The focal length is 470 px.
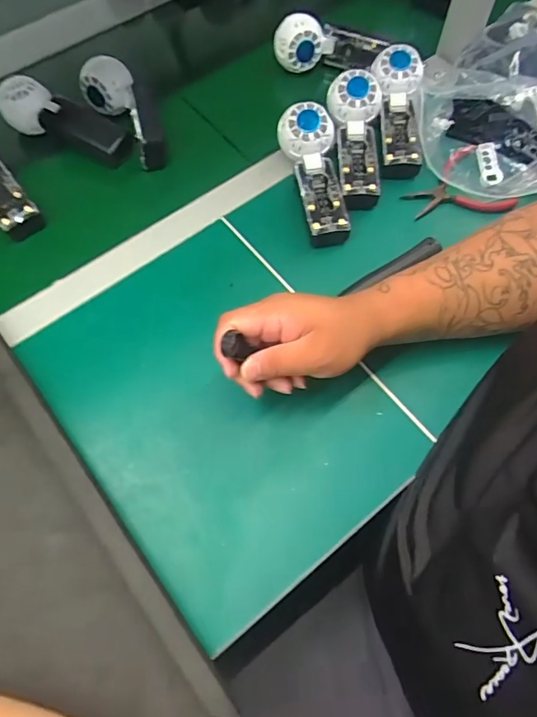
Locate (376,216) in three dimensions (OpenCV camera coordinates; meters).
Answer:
(0.126, -0.166, 0.548)

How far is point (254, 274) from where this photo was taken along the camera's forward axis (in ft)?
1.696

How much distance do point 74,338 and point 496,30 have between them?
67.1 centimetres

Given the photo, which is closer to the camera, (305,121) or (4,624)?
(4,624)

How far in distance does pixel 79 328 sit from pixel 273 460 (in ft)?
0.778

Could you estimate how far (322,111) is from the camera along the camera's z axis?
53.4 cm

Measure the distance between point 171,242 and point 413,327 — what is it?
28.7 cm

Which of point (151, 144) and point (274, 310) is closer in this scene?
point (274, 310)

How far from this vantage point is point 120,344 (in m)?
0.475

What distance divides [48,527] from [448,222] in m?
0.518

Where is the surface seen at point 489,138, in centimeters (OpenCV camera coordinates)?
(28.0, -27.8, 59.5)

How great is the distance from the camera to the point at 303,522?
416mm

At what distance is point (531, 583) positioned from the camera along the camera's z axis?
23.2cm

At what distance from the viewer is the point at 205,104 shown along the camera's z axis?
648 millimetres

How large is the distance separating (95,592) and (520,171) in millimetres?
613

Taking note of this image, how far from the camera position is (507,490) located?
300 mm

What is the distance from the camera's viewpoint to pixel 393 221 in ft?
1.793

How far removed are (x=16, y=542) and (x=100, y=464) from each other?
0.298ft

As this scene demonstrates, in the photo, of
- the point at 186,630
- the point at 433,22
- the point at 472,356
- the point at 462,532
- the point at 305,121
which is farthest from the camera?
the point at 433,22

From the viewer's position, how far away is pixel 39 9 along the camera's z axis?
3.419ft

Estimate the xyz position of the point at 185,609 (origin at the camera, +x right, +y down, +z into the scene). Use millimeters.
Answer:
(-67, 204, 382)

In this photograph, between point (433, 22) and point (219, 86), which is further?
point (433, 22)

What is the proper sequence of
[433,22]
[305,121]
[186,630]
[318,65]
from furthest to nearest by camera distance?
[433,22]
[318,65]
[305,121]
[186,630]
